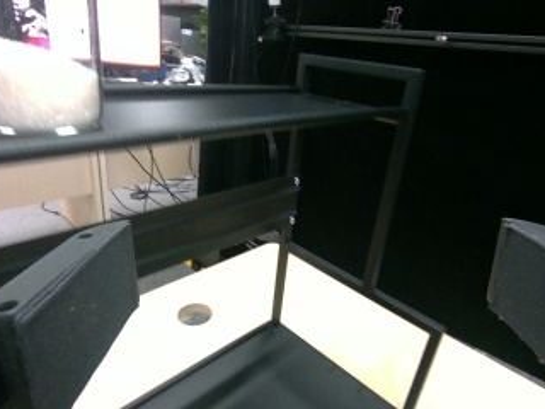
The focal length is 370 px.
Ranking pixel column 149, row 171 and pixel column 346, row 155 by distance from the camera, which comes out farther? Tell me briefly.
Looks like pixel column 149, row 171.
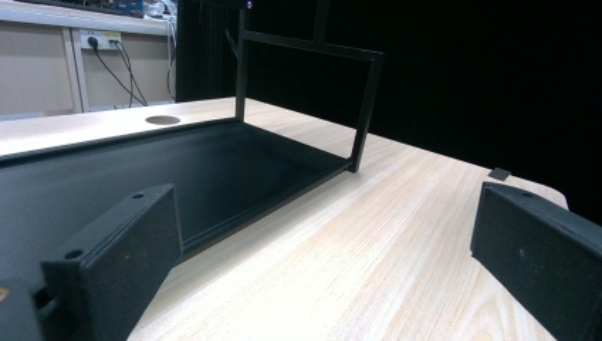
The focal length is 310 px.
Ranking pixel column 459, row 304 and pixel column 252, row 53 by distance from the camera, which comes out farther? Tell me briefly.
Looks like pixel column 252, row 53.
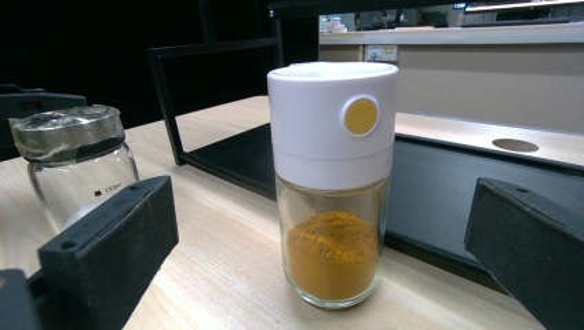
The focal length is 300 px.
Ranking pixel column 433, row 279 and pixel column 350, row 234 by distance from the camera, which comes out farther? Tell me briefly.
Looks like pixel column 433, row 279.
